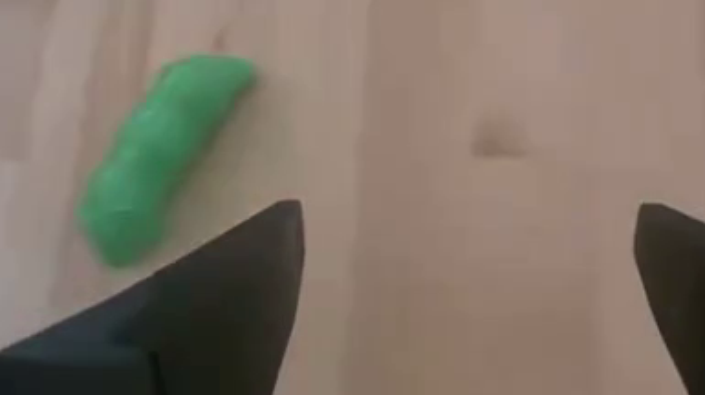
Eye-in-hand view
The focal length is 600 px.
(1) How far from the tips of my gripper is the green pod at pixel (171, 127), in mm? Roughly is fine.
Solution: 153 millimeters.
